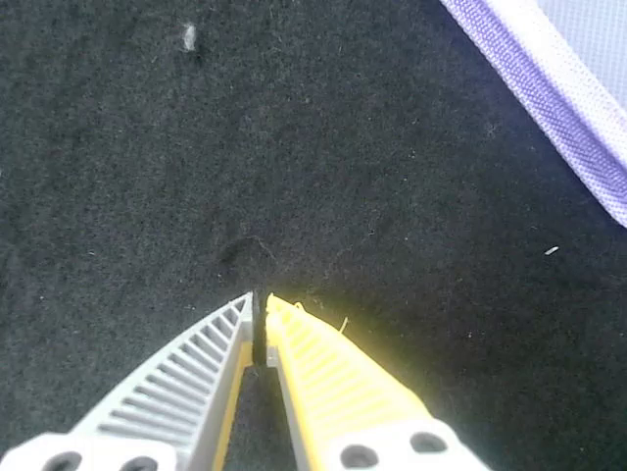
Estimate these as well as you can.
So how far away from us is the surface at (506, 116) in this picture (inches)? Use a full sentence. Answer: The camera is separated from the surface at (506, 116) by 5.9in.
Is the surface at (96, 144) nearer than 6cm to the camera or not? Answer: no
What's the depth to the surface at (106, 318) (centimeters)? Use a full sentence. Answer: In this image, the depth of the surface at (106, 318) is roughly 14.9cm.
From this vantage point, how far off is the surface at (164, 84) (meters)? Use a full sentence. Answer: The distance between the lens and the surface at (164, 84) is 0.157m.
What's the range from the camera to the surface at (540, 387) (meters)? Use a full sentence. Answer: The surface at (540, 387) is at a depth of 0.139m.
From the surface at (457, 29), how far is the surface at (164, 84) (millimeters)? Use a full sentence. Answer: The 3D distance between the surface at (457, 29) and the surface at (164, 84) comes to 103mm.
